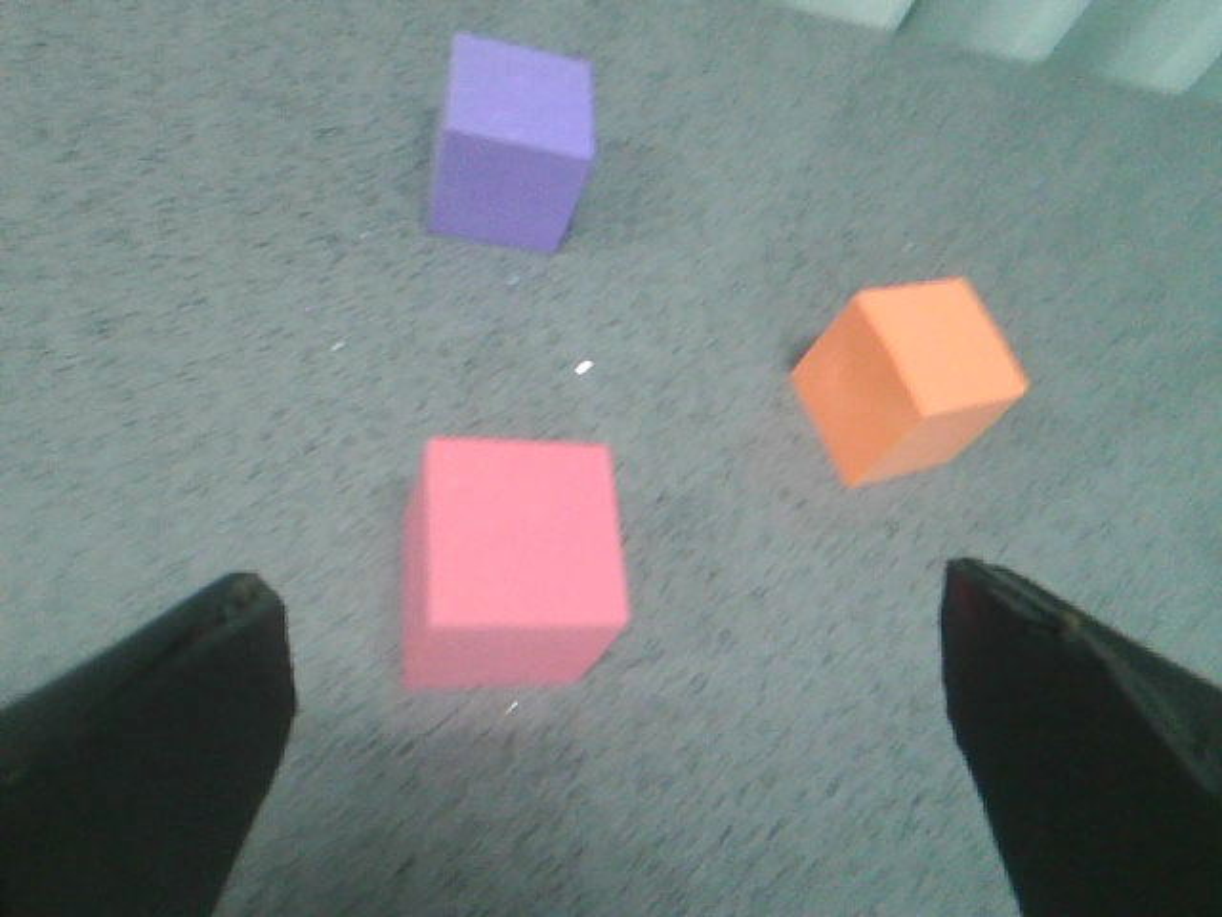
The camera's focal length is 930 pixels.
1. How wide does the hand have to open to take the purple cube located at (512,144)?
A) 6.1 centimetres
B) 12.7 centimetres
A) 6.1 centimetres
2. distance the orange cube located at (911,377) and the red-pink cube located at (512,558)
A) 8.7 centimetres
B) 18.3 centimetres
B) 18.3 centimetres
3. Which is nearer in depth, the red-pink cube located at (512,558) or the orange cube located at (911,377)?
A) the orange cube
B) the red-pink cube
B) the red-pink cube
